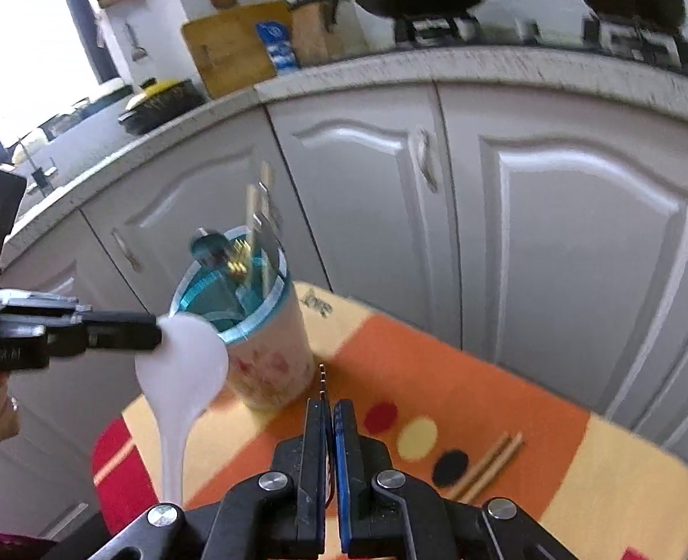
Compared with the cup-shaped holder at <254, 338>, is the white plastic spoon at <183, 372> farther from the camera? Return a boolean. false
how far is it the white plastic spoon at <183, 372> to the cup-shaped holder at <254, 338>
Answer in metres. ~0.092m
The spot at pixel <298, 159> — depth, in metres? ~0.798m
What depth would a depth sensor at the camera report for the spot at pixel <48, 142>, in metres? ~0.797m
